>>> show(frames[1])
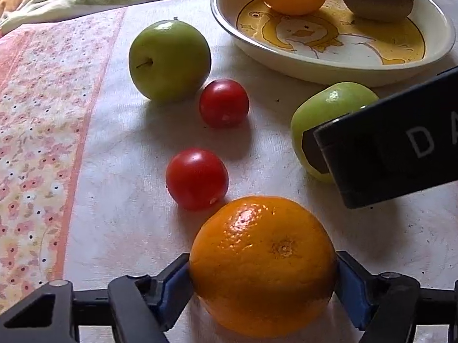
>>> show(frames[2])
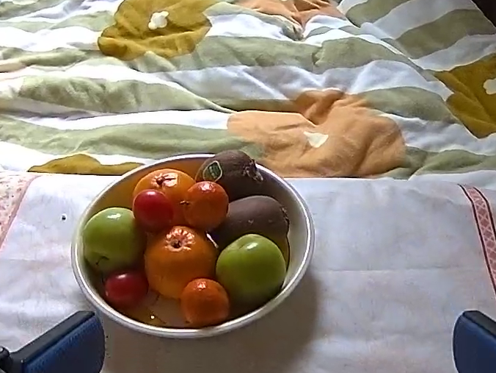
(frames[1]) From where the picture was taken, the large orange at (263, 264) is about 115 mm away.
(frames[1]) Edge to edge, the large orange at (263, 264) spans 51 mm.
